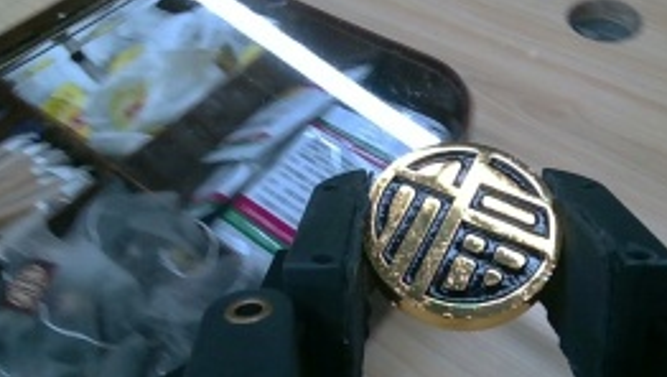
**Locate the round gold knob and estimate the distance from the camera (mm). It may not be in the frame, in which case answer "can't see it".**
459,238, 90 millimetres

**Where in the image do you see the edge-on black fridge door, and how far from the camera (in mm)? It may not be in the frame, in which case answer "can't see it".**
can't see it

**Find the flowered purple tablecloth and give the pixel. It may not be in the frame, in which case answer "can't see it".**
can't see it

